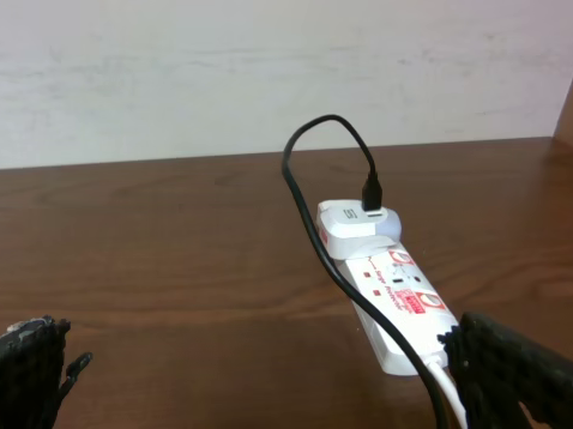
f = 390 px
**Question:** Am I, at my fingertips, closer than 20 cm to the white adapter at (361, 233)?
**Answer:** no

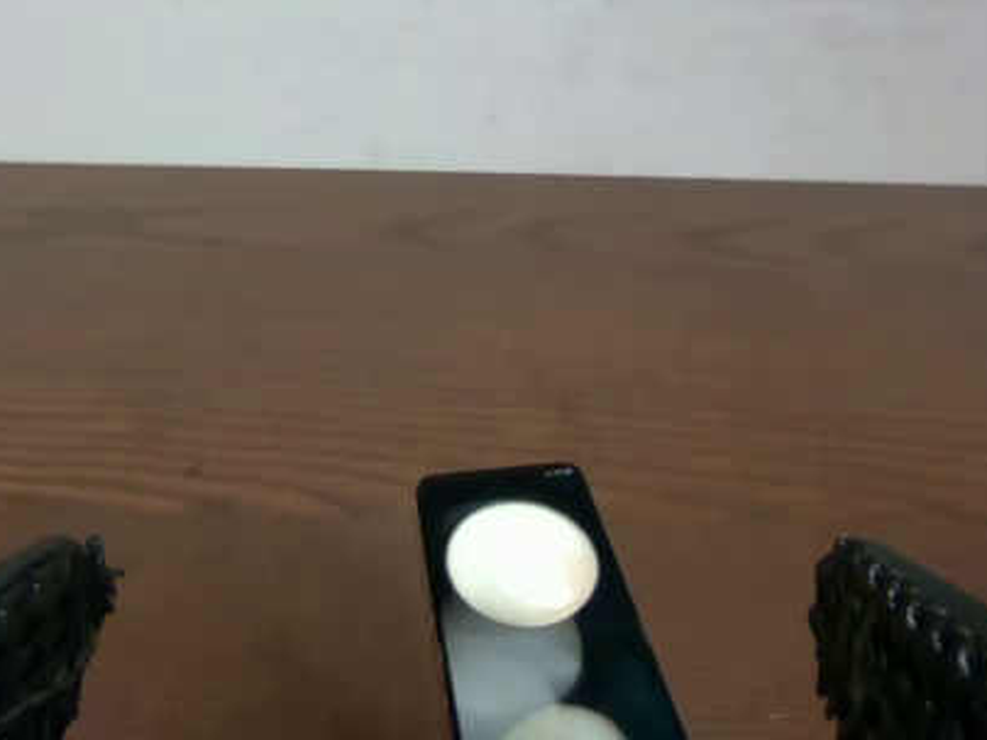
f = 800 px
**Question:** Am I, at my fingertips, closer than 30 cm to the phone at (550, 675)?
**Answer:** yes

